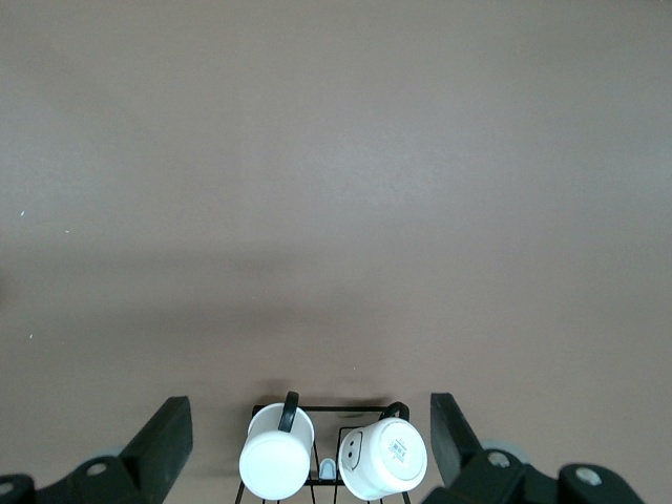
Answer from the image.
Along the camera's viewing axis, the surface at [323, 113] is 59.1 cm out.
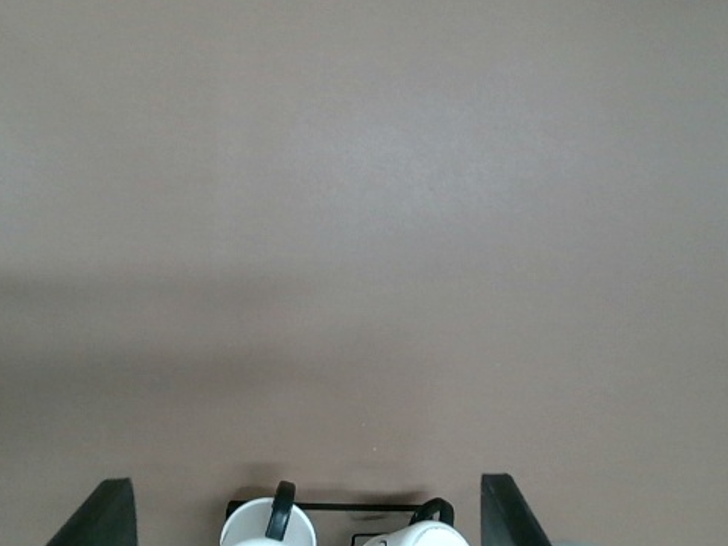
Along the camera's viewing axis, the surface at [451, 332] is 63.6 cm out.
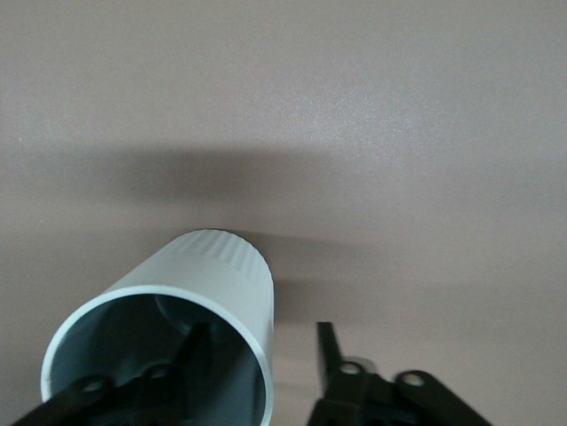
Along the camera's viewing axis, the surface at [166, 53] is 18.7 cm out.
